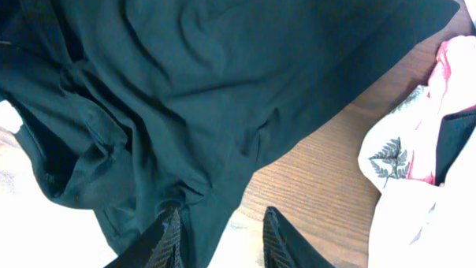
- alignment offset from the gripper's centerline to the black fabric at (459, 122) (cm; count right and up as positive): (+27.4, -3.9)
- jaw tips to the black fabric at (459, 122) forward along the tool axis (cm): 20.3
